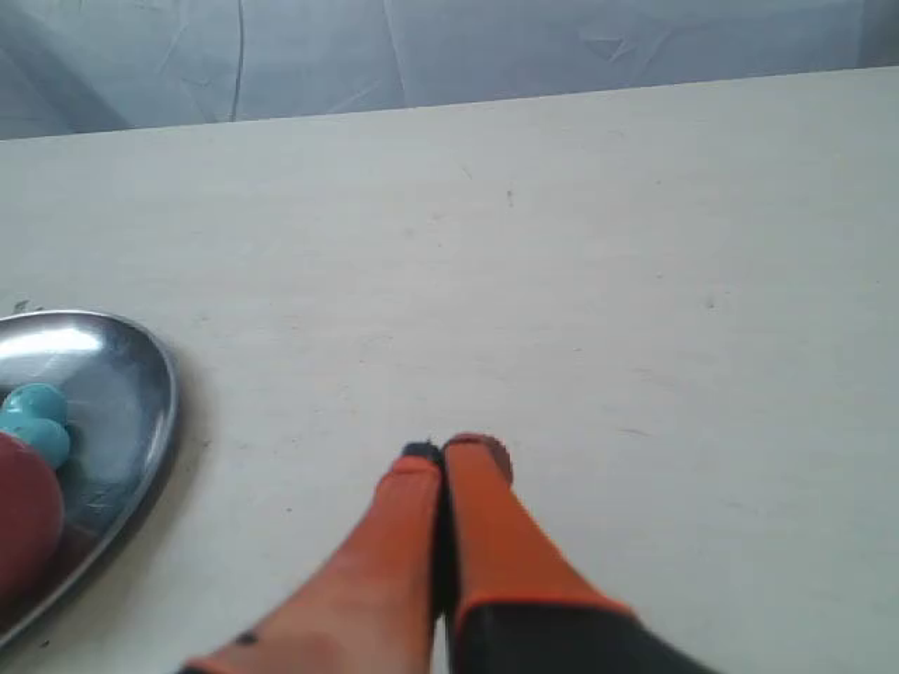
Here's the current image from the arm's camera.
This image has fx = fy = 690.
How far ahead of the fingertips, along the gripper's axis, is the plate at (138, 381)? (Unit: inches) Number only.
10.4

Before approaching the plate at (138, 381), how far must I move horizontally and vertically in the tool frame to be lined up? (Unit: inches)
left: 6.9, then down: 4.3

